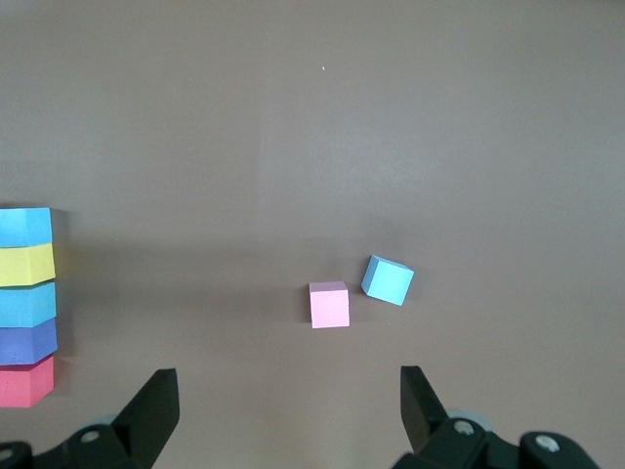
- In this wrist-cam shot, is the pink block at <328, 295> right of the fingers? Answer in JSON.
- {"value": true}
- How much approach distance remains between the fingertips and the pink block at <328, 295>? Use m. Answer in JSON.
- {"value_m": 0.430}
